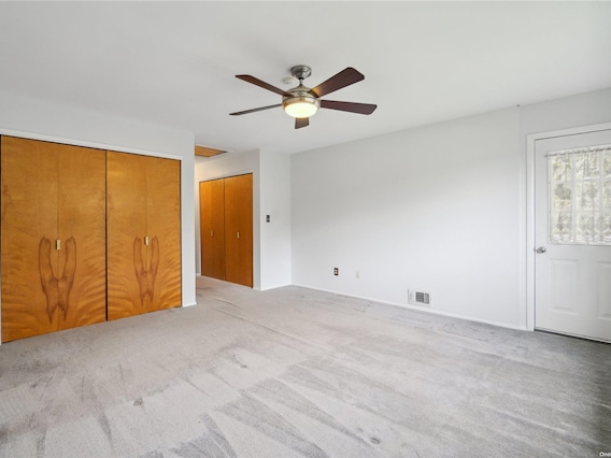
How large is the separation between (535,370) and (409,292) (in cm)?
187

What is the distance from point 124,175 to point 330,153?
10.1ft

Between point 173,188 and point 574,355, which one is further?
point 173,188

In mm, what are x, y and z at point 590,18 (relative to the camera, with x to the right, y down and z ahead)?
(1773, -1314, 2079)

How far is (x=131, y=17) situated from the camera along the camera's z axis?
1946mm

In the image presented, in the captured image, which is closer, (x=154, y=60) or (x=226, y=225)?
(x=154, y=60)

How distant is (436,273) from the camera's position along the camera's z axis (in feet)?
13.8

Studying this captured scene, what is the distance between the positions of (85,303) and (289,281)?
10.7ft

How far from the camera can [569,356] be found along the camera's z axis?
293cm

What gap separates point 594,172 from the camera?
128 inches

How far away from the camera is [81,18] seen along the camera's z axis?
76.5 inches

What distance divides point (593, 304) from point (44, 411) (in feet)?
15.4

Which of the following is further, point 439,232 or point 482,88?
point 439,232

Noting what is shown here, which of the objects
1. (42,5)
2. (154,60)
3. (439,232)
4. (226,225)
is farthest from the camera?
(226,225)

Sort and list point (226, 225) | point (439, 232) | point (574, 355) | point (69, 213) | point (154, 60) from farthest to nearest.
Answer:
point (226, 225)
point (439, 232)
point (69, 213)
point (574, 355)
point (154, 60)

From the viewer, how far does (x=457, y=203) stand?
4.03m

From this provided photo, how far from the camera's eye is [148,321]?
378 cm

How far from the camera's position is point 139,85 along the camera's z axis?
289 centimetres

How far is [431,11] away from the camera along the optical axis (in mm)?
1957

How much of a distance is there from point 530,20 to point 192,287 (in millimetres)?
4474

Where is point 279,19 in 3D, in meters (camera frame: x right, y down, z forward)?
(-0.17, -1.30, 1.99)

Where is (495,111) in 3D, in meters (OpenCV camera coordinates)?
(2.15, -1.34, 3.74)

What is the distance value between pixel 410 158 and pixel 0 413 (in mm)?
4651
